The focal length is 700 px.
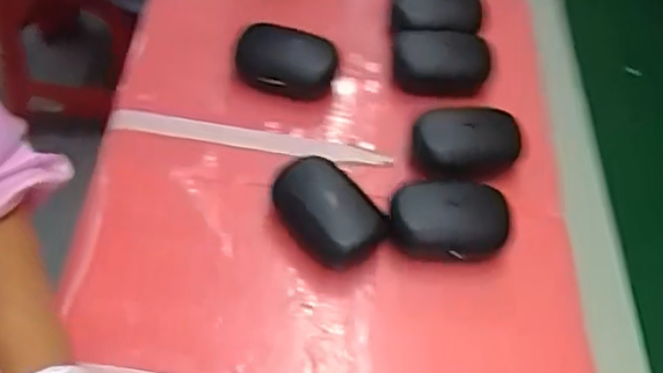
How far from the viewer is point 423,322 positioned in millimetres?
461

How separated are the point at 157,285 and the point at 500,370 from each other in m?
0.233

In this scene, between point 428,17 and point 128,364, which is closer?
point 128,364

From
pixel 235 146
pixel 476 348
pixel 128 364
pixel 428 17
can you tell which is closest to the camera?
pixel 128 364

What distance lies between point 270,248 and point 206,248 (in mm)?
44

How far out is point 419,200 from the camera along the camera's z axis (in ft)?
1.568

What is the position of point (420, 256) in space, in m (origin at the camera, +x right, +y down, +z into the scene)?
(0.061, 0.048, 0.481)

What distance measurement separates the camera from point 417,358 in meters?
0.446

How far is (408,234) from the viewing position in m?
0.465

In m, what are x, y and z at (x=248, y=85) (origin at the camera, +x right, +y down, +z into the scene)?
(-0.068, -0.083, 0.577)

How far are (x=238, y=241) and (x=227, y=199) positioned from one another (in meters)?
0.036

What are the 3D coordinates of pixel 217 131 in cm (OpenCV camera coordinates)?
(-8.9, -4.3, 54.6)

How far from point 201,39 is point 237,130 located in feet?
0.411

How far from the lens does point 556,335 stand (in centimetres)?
50.0

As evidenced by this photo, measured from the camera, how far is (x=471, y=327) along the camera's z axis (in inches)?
18.36

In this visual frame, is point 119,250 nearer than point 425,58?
Yes

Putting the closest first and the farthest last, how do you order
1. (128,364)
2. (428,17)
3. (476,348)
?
(128,364) → (476,348) → (428,17)

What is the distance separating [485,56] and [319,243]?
22.9 cm

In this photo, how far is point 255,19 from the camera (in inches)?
23.55

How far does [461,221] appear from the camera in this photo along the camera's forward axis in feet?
1.575

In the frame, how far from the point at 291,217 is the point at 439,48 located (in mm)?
220

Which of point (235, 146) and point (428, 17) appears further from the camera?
point (428, 17)

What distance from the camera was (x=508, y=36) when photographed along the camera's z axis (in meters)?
0.635
